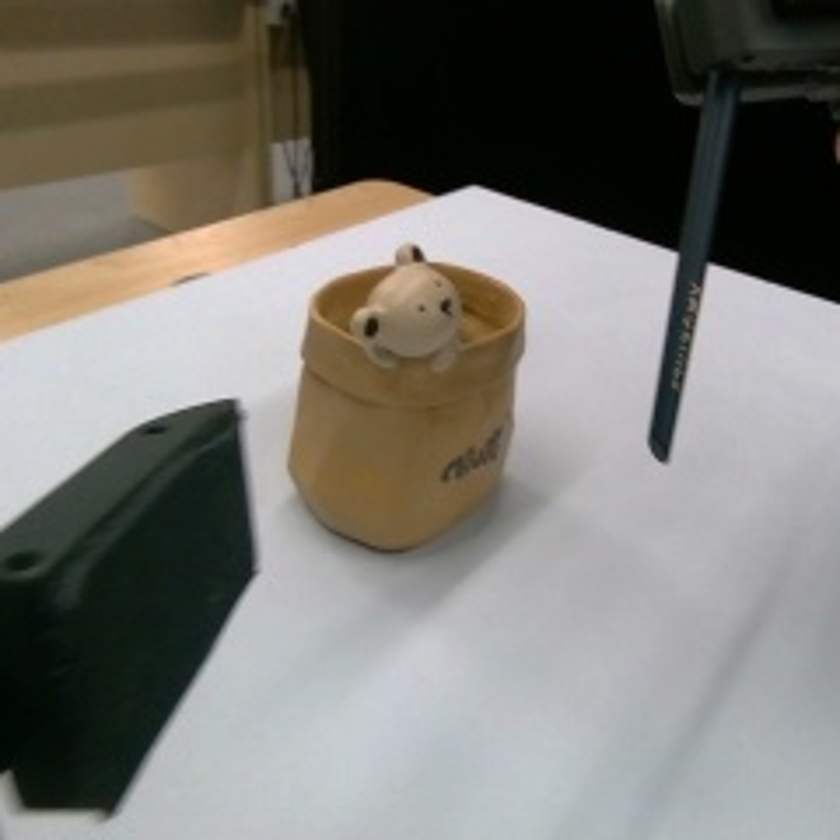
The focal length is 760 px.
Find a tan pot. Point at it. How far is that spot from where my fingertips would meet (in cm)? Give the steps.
Where the fingertips would meet: at (584, 433), depth ≈ 11.2 cm
Tan pot: at (411, 411), depth ≈ 23.8 cm
Ahead = object depth - fingertip depth = 23.8 - 11.2 = 12.6 cm
Right of the fingertips ≈ -4.3 cm
Down from the fingertips ≈ -0.5 cm
Total distance = sqrt(ahead^2 + right^2 + down^2) = sqrt(12.6^2 + (-4.3)^2 + (-0.5)^2) = 13.3 cm
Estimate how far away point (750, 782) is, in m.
0.213
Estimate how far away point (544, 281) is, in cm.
47.8
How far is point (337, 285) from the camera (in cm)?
26.5
